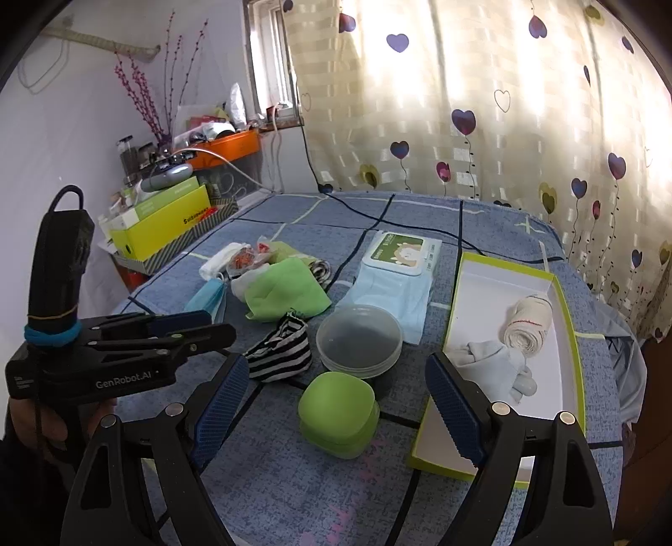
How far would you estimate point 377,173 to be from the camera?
1.969ft

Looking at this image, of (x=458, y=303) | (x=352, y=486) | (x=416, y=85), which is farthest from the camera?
(x=416, y=85)

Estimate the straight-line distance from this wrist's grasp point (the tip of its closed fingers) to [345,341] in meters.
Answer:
0.073

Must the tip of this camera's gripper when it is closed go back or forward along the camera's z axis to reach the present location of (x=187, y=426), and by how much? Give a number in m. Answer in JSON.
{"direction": "back", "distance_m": 0.067}

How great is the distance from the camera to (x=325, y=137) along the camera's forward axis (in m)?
0.565

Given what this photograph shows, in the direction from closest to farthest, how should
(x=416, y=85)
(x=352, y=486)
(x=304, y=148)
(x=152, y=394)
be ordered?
1. (x=352, y=486)
2. (x=152, y=394)
3. (x=416, y=85)
4. (x=304, y=148)

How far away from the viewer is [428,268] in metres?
0.256

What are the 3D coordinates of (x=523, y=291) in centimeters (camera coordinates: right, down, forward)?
(26.5, 0.8, 29.4)

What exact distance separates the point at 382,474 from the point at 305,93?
701 mm

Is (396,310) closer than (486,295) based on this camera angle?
Yes

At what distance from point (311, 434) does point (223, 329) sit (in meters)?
0.096

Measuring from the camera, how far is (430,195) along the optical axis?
0.562 meters

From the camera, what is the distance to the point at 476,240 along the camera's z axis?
1.354ft

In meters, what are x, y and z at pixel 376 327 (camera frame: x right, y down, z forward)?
(0.034, 0.035, 0.209)

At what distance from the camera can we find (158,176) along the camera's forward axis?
0.485 metres

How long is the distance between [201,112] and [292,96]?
11.96 inches

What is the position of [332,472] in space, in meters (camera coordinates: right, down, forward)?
(-0.002, 0.147, 0.164)

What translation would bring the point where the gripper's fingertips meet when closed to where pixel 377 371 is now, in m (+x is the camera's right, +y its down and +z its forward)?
(0.029, 0.026, 0.050)

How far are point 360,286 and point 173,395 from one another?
0.238m

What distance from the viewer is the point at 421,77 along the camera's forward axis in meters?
0.420

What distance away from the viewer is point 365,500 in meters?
0.142

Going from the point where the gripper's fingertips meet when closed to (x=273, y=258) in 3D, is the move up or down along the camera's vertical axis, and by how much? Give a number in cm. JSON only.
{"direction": "up", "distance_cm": 7.4}

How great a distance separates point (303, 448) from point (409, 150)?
604 millimetres

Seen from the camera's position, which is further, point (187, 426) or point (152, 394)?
point (152, 394)

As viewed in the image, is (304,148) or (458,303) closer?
(458,303)

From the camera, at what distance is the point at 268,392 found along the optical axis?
22.9cm

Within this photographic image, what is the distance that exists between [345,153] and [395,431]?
1.980ft
